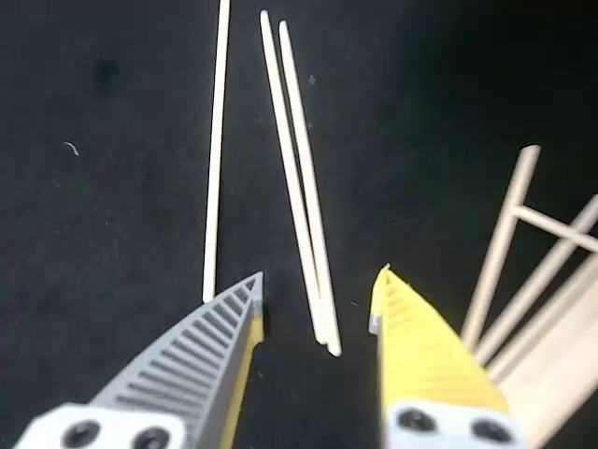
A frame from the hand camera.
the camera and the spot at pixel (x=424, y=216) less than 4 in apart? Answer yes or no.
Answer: No
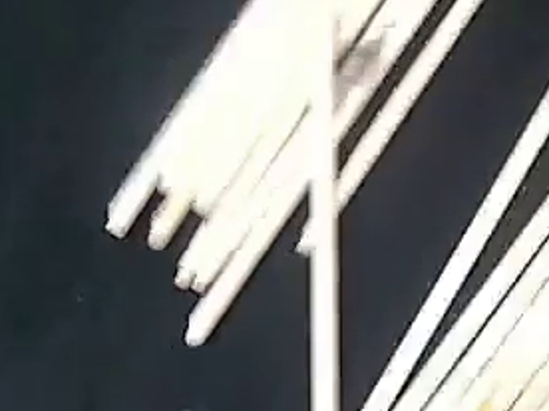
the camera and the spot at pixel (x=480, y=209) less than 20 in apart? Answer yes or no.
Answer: Yes
